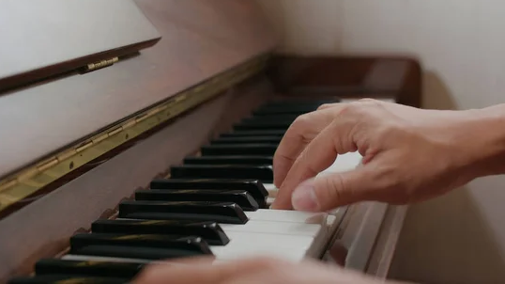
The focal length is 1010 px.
Q: The white piano key located at column 263, row 246 is how far from the camera?
A: 57.8 centimetres
Q: Which one's nearer, the black piano key located at column 139, row 246 or pixel column 152, row 66?
A: the black piano key located at column 139, row 246
Q: Find the depth of pixel column 406, row 165.
A: 59.1 centimetres
Q: If I'm looking through this camera, how far away is pixel column 466, row 131?
A: 61.6 centimetres
Q: distance camera pixel column 70, row 102
A: 61.6 centimetres
